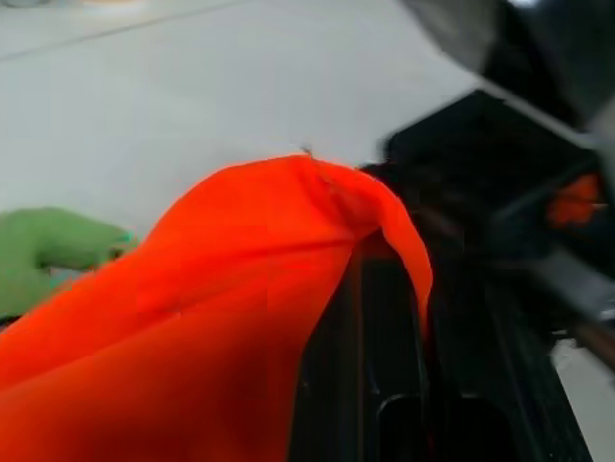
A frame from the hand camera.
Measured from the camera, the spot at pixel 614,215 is 10.9 centimeters away.
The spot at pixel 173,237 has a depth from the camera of 11.5 centimeters.
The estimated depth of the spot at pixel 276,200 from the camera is 11.5 centimeters.
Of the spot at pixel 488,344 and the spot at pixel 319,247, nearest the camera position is the spot at pixel 488,344.
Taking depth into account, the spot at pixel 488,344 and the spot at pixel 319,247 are 4.7 centimeters apart.
